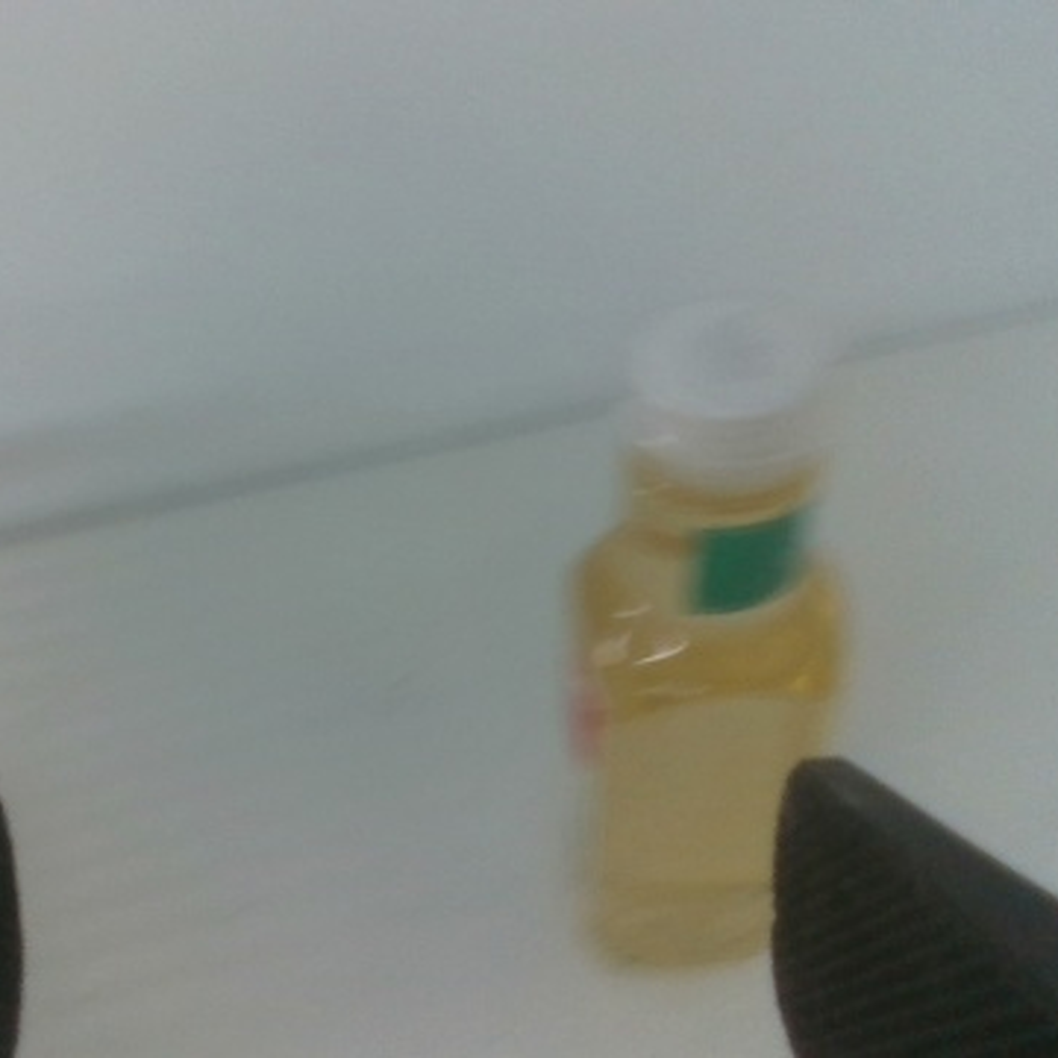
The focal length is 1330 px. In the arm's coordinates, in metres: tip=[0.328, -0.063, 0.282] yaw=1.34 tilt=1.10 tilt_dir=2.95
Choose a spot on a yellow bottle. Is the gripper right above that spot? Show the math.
Yellow bottle: at (700, 662)
Spot straight below the gripper: below the image
Offset right in the image ≈ 0.065 m
Offset up in the image ≈ 0.124 m
Image right, in the arm's axes = (cos(yaw), sin(yaw)) = (cos(1.34), sin(1.34)) = (0.229, 0.973)
Image up, in the arm's axes = (-sin(yaw), cos(yaw)) = (-0.973, 0.229)
Move = offset right × image right + offset up × image up = 0.065 × (0.229, 0.973) + 0.124 × (-0.973, 0.229) = (-0.106, 0.092) m
New position = tip + move = (0.328, -0.063) + (-0.106, 0.092) = (0.222, 0.029) m
Length of the move = √((-0.106)² + 0.092²) = 0.140 m
Lined up (within 0.02 m)? 0.140 ≥ 0.02, so no
